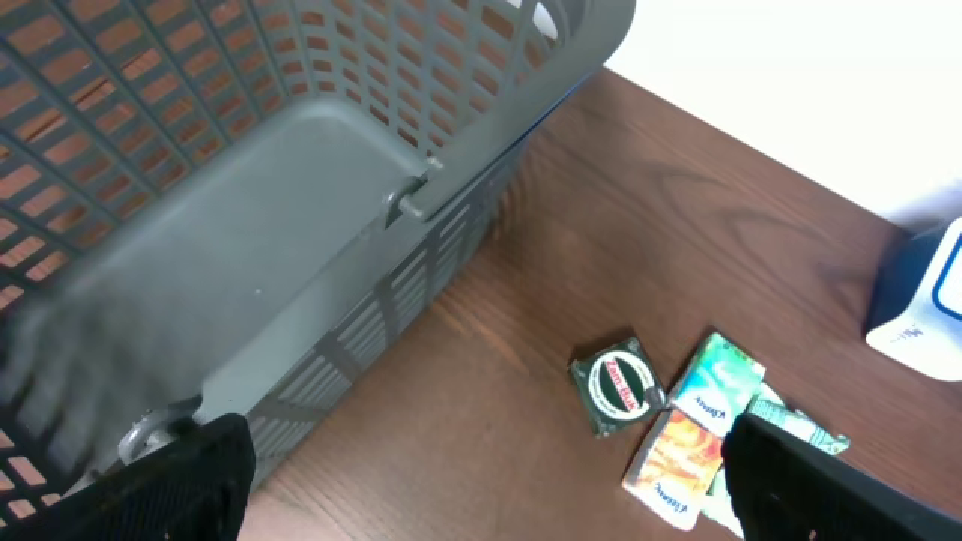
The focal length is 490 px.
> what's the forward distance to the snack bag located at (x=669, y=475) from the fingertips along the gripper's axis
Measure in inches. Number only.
7.7
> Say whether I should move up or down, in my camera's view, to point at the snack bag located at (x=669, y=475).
down
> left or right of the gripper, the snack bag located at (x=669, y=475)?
right
